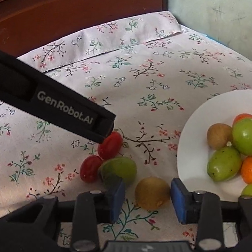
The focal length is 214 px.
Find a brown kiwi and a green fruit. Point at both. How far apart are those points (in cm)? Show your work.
Brown kiwi: at (152, 193), depth ≈ 16.2 cm
Green fruit: at (119, 169), depth ≈ 17.5 cm
Difference in the image plane ≈ 3.2 cm
Depth difference = 17.5 − 16.2 = 1.3 cm
Total distance = √(difference in the image plane² + depth difference²) = √(3.2² + 1.3²) = 3.5 cm
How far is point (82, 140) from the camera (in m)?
0.223
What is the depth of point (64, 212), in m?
0.085
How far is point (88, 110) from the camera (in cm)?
10.8
